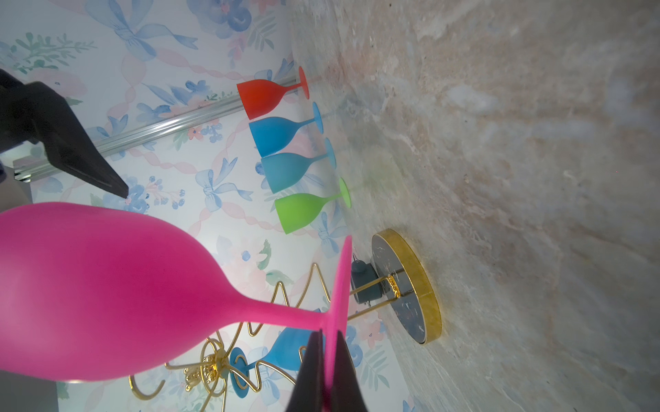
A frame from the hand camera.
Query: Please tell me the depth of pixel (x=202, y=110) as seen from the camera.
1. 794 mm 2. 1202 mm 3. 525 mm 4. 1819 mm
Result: 1
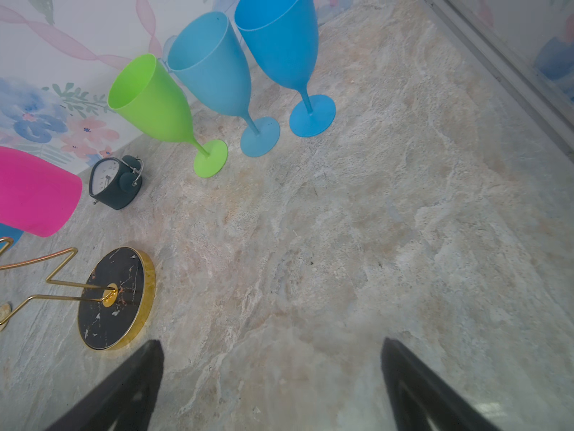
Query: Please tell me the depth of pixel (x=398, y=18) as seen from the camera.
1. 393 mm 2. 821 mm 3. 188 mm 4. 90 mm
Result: 1
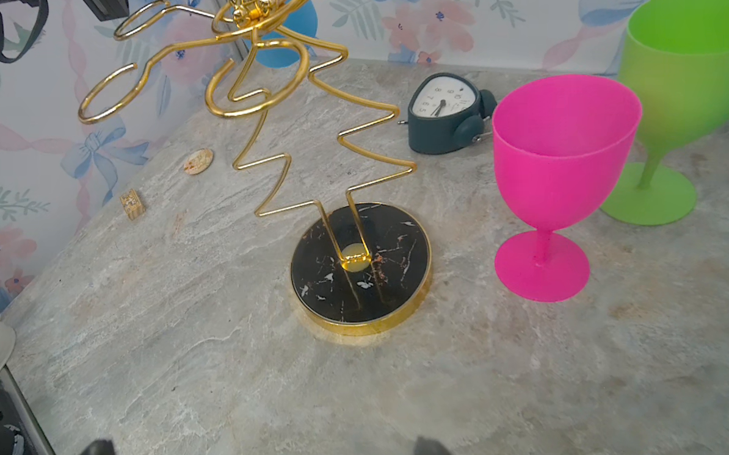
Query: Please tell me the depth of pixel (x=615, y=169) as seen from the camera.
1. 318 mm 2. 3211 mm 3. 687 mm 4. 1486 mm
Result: 1
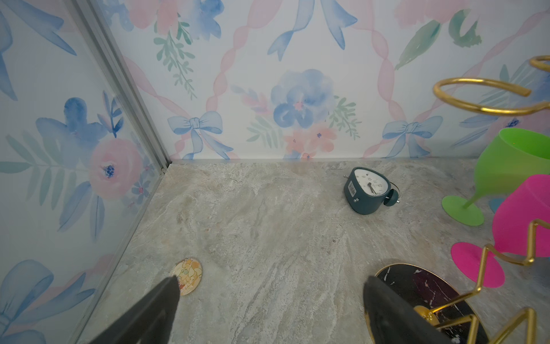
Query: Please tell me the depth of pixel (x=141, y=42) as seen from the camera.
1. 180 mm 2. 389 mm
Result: 2
